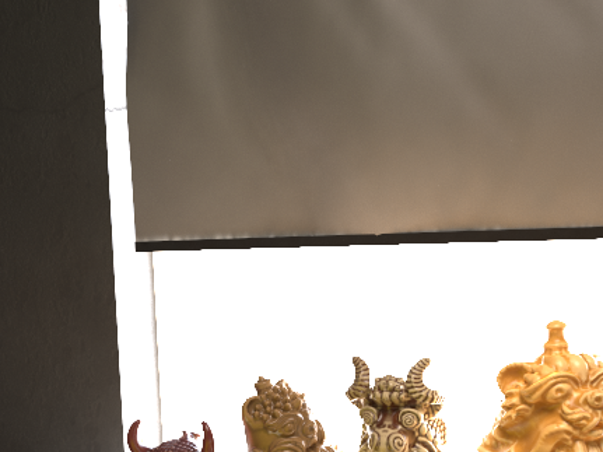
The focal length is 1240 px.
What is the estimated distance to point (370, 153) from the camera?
3.21 m

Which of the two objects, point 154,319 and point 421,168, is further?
point 154,319

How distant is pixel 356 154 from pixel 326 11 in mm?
373

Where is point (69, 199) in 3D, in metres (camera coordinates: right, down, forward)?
(-0.66, -0.08, 3.49)

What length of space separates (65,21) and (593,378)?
5.91 feet

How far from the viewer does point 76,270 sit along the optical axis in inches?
138

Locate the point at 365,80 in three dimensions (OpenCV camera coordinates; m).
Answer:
(0.16, -0.37, 3.20)

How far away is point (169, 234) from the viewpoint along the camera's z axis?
3.41 meters

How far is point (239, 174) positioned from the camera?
334 cm

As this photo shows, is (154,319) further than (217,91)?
Yes

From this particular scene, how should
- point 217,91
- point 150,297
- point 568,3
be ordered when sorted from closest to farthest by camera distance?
1. point 568,3
2. point 217,91
3. point 150,297

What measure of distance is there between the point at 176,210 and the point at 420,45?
2.58 ft

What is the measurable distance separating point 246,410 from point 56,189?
3.74 feet

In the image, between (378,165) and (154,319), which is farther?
(154,319)

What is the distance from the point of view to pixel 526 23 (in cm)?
311

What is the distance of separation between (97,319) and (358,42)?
1067 mm

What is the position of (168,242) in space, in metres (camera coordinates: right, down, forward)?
(-0.37, 0.05, 3.41)

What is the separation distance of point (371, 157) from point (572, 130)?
0.49m

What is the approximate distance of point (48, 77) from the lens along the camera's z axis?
349 centimetres

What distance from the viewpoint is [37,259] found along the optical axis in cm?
353

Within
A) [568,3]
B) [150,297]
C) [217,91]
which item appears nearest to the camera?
[568,3]

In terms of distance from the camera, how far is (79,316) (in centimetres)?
350

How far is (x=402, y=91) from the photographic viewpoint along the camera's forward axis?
10.4 ft
